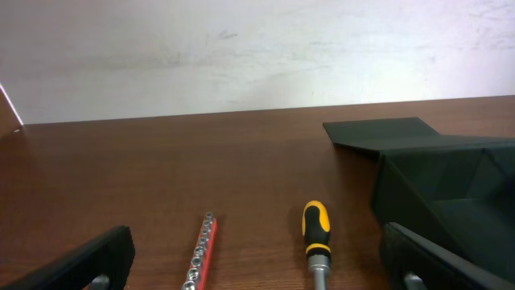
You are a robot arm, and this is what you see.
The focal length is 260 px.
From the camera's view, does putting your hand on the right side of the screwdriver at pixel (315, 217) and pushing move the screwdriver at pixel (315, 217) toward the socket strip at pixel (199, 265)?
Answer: yes
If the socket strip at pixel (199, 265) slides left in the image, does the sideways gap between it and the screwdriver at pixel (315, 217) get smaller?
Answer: no
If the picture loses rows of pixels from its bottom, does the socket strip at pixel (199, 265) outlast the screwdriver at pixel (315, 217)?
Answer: no
